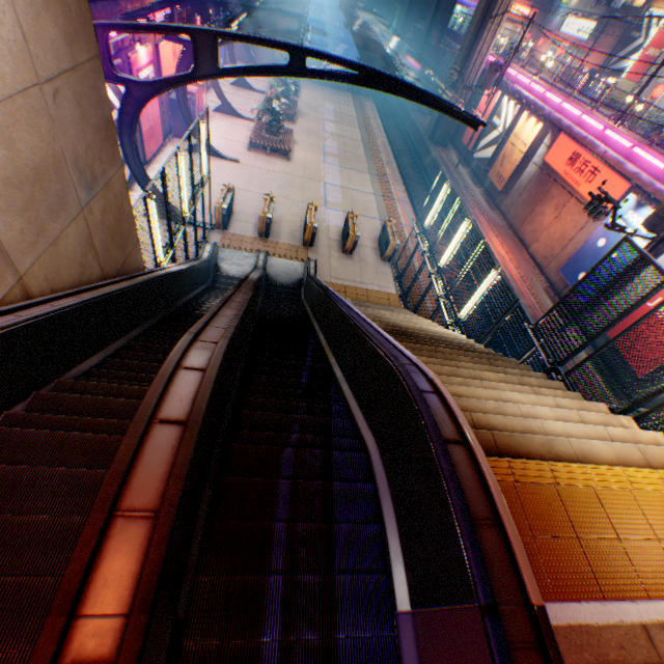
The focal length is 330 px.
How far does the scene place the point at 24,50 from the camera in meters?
3.35

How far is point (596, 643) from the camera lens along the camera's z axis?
2609 millimetres

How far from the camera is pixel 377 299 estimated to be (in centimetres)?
1453

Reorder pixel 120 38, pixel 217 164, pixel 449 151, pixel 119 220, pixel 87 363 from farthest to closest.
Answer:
pixel 449 151 > pixel 217 164 > pixel 120 38 > pixel 119 220 > pixel 87 363

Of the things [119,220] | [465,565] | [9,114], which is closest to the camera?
[465,565]

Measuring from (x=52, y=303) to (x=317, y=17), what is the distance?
24.9m

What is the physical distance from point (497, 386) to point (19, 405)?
248 inches

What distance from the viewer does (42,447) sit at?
2.76 meters

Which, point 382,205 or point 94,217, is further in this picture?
point 382,205

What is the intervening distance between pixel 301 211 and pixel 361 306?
818 centimetres

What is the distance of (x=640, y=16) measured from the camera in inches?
1168

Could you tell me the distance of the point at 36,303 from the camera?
3.77 meters

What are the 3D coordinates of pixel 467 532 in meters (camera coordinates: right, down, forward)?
(0.78, 1.15, 1.90)

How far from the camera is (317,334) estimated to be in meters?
7.64

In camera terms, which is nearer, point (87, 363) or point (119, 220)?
point (87, 363)

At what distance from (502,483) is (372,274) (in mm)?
13065

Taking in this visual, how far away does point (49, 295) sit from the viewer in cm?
426

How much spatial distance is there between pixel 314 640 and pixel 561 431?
3780 mm

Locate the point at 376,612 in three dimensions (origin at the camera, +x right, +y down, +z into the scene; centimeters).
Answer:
(32, 202, 239)

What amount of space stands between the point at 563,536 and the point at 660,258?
1618 centimetres

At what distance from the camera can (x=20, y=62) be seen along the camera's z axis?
3322 millimetres

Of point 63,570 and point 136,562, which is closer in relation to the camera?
point 136,562

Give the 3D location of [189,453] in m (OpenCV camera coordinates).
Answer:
(-0.82, 0.70, 1.91)
